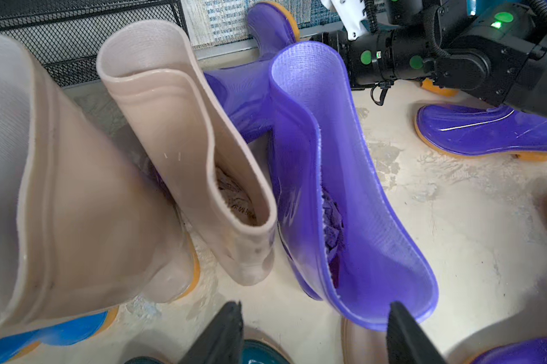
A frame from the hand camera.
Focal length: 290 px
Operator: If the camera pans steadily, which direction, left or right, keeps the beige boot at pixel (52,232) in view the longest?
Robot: Left
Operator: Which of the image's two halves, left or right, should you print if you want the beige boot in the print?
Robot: Left
